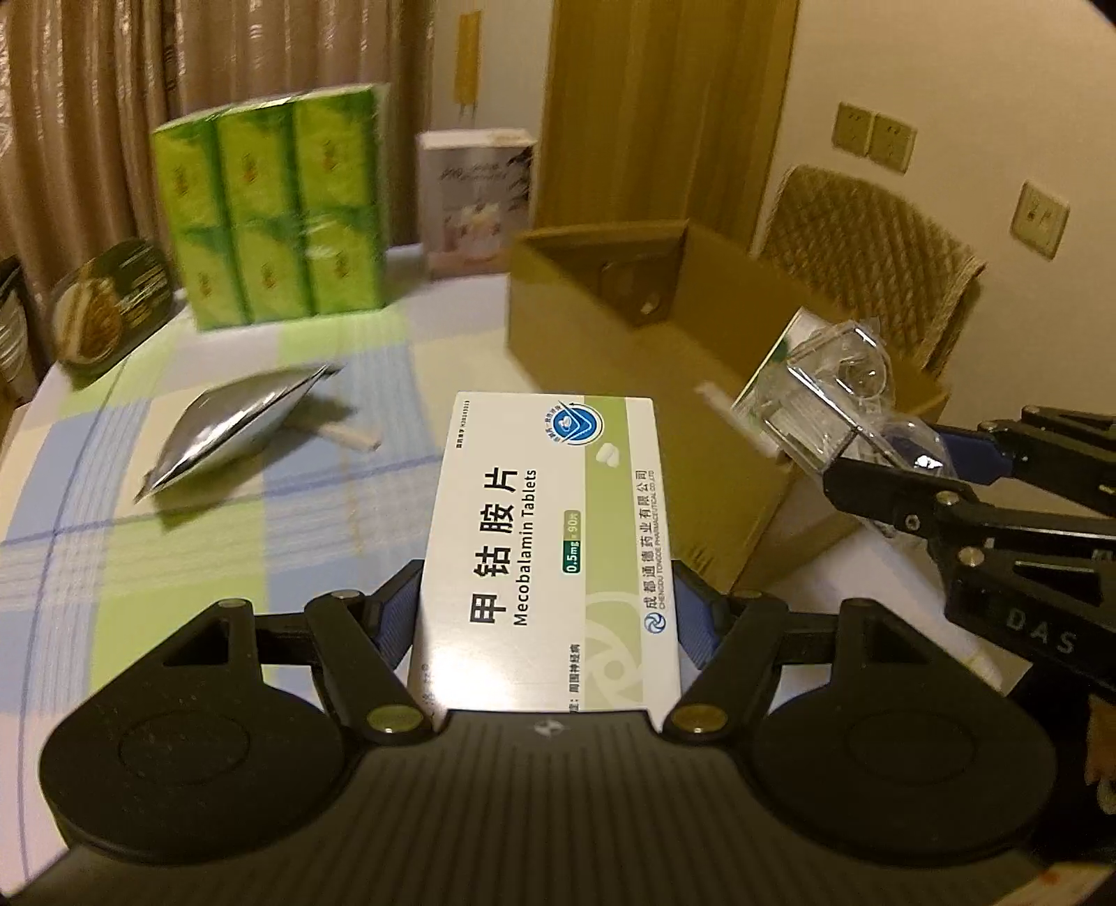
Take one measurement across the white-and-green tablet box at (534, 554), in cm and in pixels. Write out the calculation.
Actual span ≈ 6.6 cm
Edge pixels: (427, 551), (669, 559)
Span in the image = sqrt((669 - 427)^2 + (559 - 551)^2) = 242 px
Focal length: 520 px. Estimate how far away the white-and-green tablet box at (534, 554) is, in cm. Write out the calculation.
Distance from the camera = focal length * actual span / span in the image = 520 * 6.6 / 242 = 14.2 cm
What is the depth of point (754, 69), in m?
0.725
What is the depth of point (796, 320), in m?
0.389
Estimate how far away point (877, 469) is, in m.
0.139
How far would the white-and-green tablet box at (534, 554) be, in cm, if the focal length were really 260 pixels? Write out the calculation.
Distance from the camera = focal length * actual span / span in the image = 260 * 6.6 / 242 = 7.1 cm
